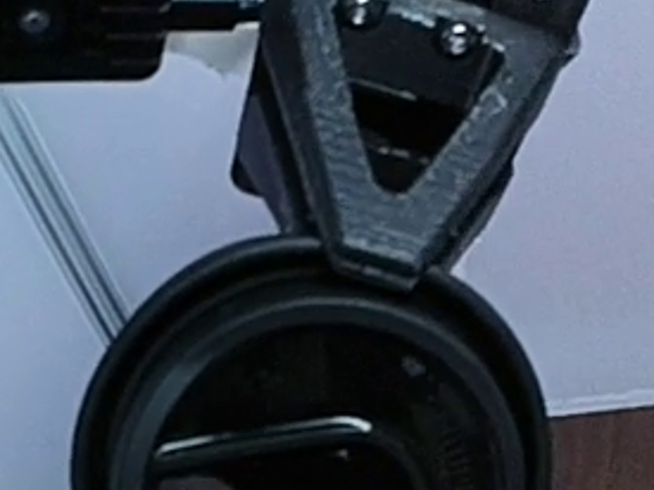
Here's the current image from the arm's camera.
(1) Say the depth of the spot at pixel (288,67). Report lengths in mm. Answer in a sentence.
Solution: Looking through the camera, the spot at pixel (288,67) is about 157 millimeters away.
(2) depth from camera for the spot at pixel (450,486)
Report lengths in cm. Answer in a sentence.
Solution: The distance between the lens and the spot at pixel (450,486) is 13 centimeters.
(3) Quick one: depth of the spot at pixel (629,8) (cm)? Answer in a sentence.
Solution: From where the picture was taken, the spot at pixel (629,8) is about 54 centimeters away.
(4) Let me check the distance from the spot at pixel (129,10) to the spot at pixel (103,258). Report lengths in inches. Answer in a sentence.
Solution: Measured point to point, the spot at pixel (129,10) and the spot at pixel (103,258) are 26 inches apart.
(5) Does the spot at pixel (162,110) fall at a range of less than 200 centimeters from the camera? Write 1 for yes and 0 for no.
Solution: 1
